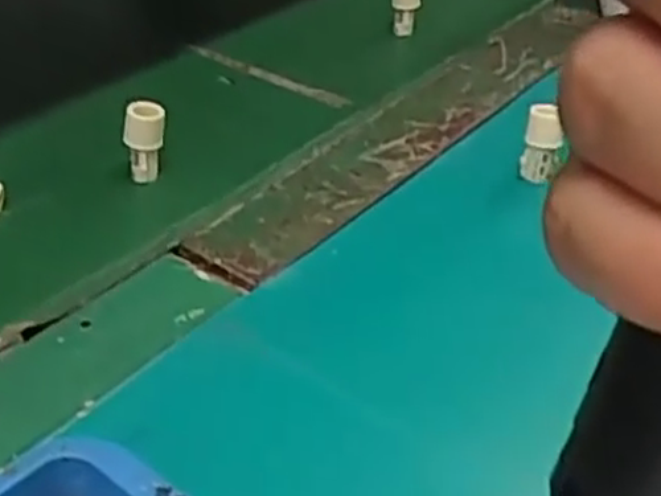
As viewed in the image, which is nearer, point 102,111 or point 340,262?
point 340,262

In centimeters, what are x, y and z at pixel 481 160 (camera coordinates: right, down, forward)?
(8.5, -4.9, 54.2)

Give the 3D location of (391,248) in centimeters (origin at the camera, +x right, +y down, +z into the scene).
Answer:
(3.0, 0.0, 47.0)

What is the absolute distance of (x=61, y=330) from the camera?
400 millimetres

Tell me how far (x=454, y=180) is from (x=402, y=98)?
8.3 cm

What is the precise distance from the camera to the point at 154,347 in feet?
1.306

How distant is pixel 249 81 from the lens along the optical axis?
2.004ft

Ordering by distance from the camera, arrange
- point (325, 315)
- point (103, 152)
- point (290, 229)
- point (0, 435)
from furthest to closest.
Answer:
point (103, 152)
point (290, 229)
point (325, 315)
point (0, 435)

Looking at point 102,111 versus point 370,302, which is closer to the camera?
point 370,302

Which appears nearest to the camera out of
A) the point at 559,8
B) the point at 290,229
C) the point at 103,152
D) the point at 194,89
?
the point at 290,229

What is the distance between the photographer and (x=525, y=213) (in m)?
0.519

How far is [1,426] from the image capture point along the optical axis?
359 millimetres

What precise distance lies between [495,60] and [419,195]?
0.182 meters

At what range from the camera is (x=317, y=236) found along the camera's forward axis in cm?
47.1

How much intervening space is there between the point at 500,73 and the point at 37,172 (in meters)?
0.304

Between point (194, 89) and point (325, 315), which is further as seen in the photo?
point (194, 89)

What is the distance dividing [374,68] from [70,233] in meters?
0.339

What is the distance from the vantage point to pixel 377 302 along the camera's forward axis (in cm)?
44.3

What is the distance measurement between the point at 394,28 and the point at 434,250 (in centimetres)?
27.7

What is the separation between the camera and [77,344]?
1.295 feet

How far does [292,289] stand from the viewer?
42.5 centimetres

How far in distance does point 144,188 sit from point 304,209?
0.297ft

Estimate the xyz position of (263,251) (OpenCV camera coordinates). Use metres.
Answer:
(-0.031, 0.002, 0.451)
